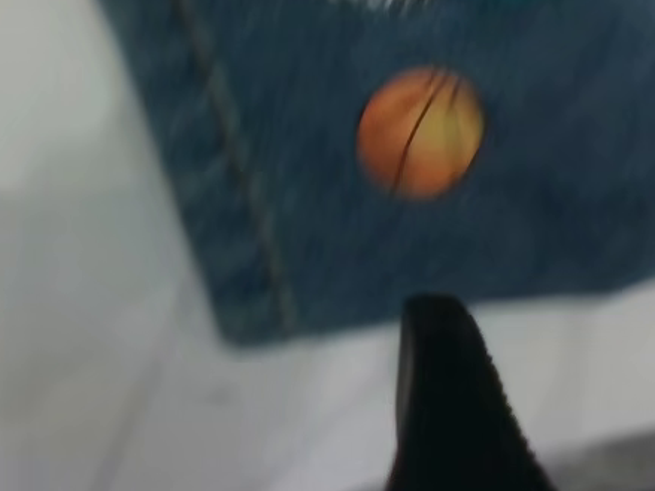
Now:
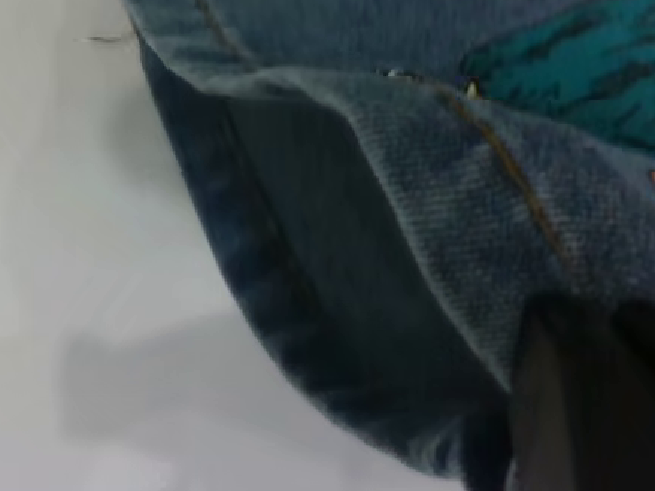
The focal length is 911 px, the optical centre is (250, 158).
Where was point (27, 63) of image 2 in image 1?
out of view
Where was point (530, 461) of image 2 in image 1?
on the gripper
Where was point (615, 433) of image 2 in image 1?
on the gripper
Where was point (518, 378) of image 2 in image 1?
on the gripper
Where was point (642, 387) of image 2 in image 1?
on the gripper
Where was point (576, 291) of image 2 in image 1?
moved
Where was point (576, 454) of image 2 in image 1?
on the gripper
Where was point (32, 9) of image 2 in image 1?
out of view
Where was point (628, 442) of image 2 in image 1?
on the gripper
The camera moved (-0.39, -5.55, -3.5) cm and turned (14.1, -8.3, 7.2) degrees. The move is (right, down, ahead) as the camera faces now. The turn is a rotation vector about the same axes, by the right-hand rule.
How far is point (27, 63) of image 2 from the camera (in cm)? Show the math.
In image 1: out of view, so can't triangulate
Estimated depth ≈ 26.5 cm
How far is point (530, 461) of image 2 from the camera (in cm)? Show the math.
In image 1: it moves with the camera, so can't triangulate
Estimated depth ≈ 11.6 cm
